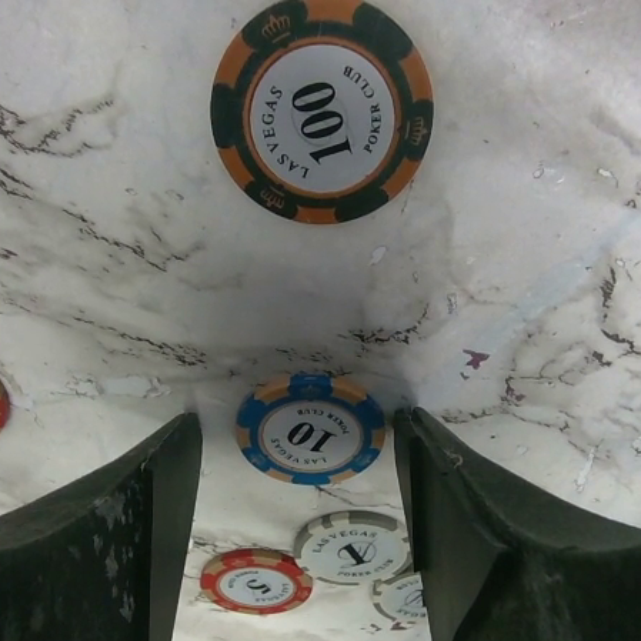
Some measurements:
<question>side-to-side offset of the blue poker chip near (307, 428) from fingertips
Measure in centimetres.</question>
<answer>Right by 0.1 centimetres</answer>
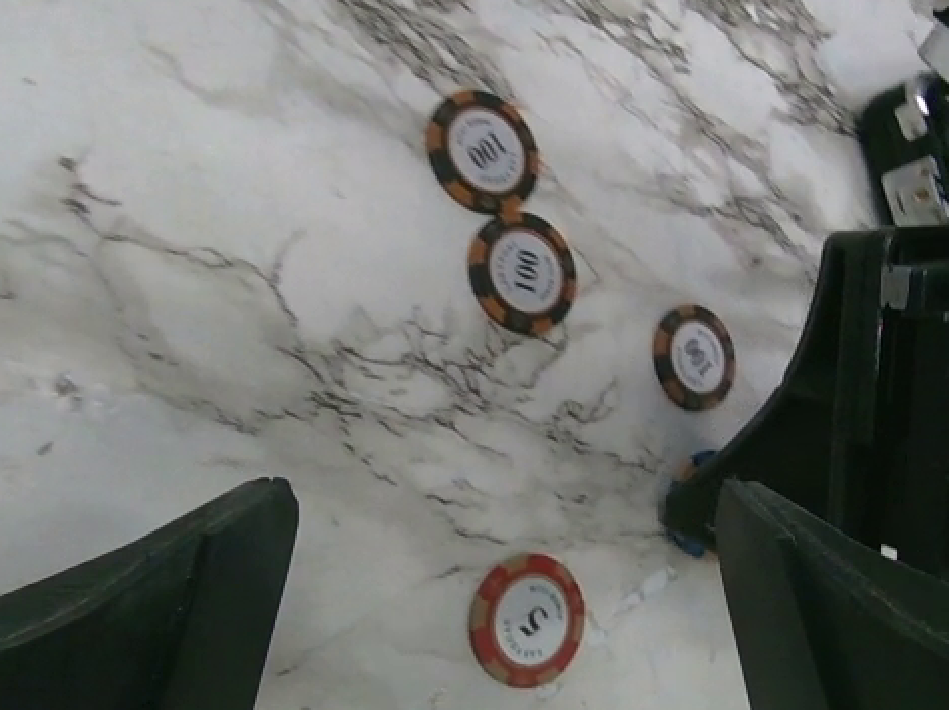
<question>side-to-side offset of the red chip near (528, 602) from fingertips
Measure in centimetres.</question>
<answer>Right by 0.4 centimetres</answer>
